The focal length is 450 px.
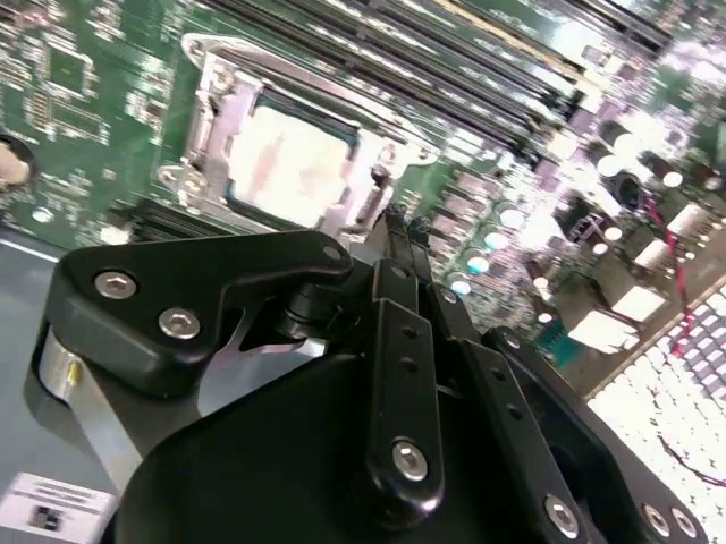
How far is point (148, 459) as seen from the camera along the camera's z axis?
5.6 centimetres

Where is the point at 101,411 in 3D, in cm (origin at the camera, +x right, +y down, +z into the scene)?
(-3.9, 2.1, 6.7)

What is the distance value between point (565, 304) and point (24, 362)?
0.753ft

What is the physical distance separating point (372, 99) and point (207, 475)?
5.77 inches

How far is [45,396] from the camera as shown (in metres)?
0.08

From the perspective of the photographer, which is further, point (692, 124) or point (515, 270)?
point (515, 270)

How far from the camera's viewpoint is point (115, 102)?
0.18m

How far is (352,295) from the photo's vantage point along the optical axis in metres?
0.11

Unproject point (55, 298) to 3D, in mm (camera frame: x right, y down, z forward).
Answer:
(-47, 4, 68)

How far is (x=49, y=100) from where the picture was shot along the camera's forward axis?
0.586ft

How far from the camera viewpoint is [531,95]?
163 mm

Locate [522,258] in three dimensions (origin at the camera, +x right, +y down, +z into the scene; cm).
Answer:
(7.4, -0.5, 20.7)

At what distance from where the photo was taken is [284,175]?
0.598ft

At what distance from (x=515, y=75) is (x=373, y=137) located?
2.19 inches

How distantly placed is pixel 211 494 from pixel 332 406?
25 millimetres

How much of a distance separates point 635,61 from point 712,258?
0.263ft

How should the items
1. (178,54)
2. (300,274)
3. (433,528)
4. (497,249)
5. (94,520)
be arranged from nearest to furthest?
(433,528), (300,274), (94,520), (178,54), (497,249)

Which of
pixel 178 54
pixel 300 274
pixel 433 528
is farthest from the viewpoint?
pixel 178 54

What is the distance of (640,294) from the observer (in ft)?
0.59

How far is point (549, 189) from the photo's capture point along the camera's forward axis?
0.19 m

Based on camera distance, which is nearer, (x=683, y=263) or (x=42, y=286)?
(x=683, y=263)

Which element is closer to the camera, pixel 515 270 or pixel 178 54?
pixel 178 54

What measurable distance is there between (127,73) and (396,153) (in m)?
0.11
